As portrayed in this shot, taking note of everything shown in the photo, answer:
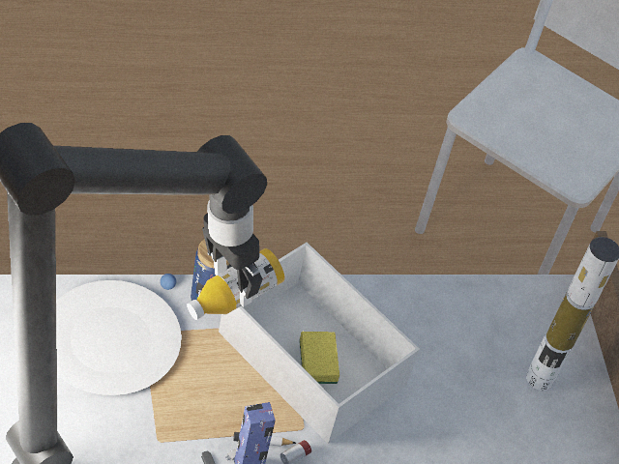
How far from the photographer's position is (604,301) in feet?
8.429

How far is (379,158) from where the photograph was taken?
13.216ft

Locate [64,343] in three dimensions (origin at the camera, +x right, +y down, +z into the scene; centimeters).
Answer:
(-44.0, 20.1, 240.7)

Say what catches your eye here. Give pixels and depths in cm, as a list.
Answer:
- can (545, 366): 244.2 cm
- box (255, 434): 218.6 cm

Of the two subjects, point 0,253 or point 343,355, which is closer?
point 343,355

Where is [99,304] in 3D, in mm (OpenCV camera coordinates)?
(-388, 135, 2474)

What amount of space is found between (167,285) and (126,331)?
12.2 cm

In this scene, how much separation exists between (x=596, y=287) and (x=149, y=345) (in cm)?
80.2

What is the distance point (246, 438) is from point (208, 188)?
1.722ft

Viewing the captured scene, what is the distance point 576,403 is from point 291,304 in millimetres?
565

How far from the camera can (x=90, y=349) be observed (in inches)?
94.94

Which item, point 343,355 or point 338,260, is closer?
point 343,355

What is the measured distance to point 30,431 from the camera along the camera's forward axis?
6.743 ft

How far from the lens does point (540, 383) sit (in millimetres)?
2482

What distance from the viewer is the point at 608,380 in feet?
8.339

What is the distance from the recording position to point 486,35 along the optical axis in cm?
445.9

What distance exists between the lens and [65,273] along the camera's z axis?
11.776 feet
